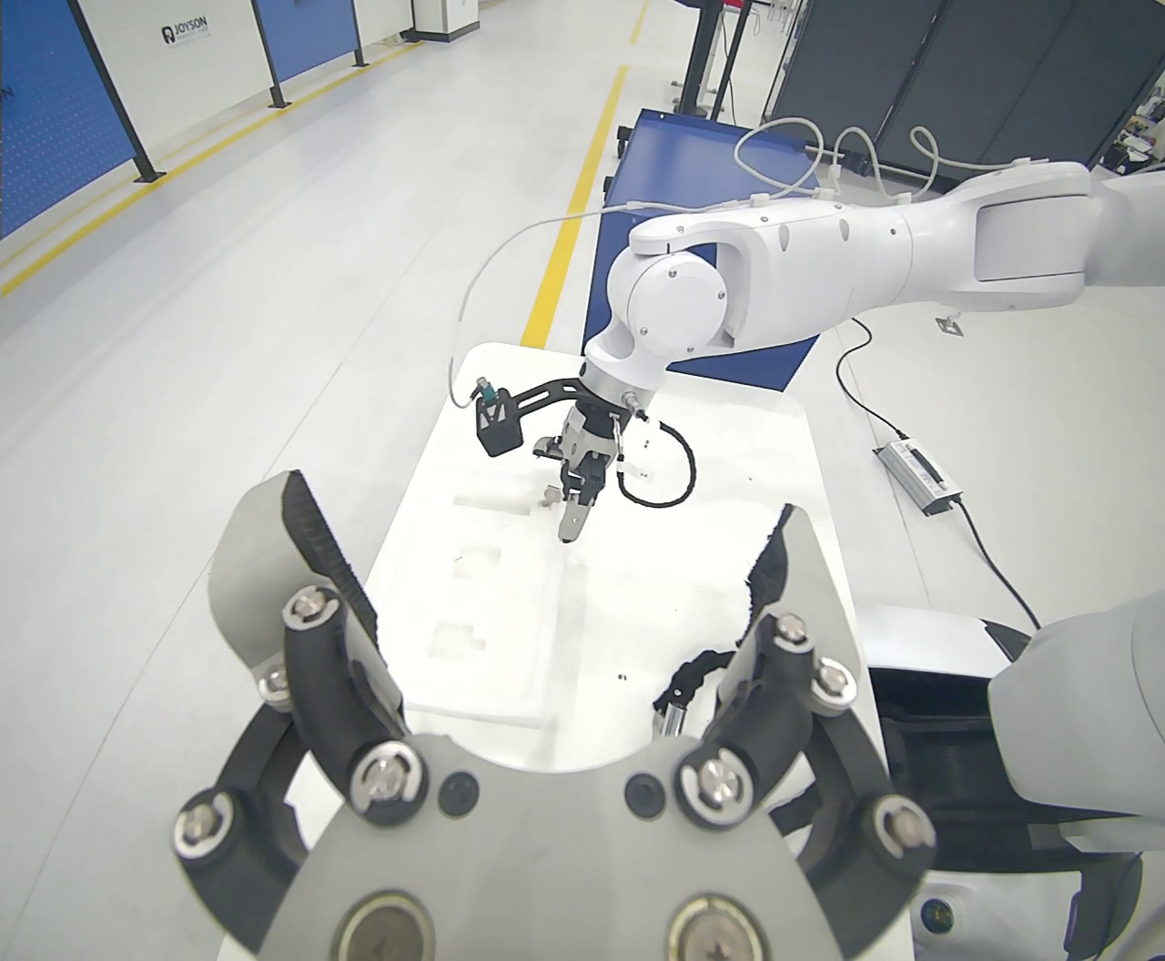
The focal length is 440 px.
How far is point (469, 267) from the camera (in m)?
2.03
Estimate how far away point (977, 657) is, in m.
0.76
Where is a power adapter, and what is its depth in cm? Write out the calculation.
Position in the image: (918, 473)
Opposite edges: (892, 441), (949, 510)
Apparent size = √((949 - 892)² + (510 - 441)²) = 89 px
Real size ≈ 29.0 cm
Depth = focal length × real size / apparent size = 440 × 29.0 / 89 = 143.4 cm
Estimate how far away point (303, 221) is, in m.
2.17
